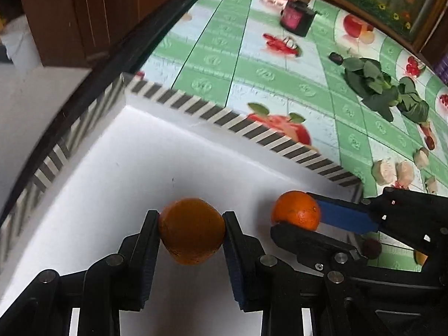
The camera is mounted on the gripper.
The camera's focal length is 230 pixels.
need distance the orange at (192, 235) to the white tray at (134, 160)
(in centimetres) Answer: 9.5cm.
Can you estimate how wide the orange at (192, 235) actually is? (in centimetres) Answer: 3.1cm.
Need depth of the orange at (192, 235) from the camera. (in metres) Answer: 0.100m.
